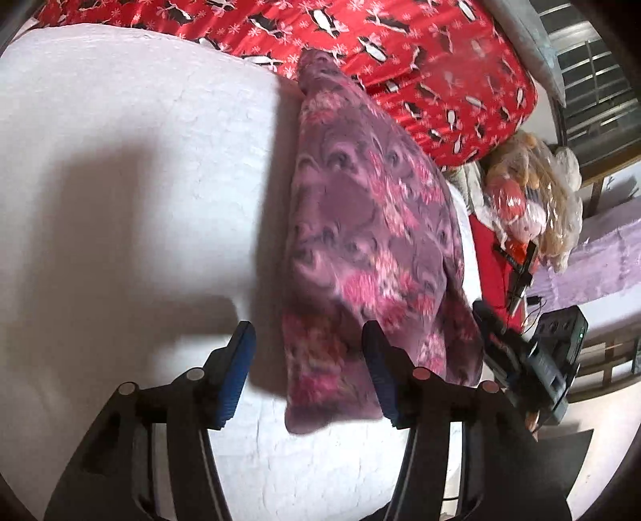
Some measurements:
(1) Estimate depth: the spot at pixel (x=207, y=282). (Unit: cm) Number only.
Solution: 12.2
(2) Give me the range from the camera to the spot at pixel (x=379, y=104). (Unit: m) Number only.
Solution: 0.327
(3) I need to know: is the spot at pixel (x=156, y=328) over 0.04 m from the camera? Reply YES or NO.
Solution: YES
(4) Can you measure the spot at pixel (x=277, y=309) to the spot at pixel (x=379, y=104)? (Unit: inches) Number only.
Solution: 14.2
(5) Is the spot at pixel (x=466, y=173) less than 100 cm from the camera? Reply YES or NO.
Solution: YES
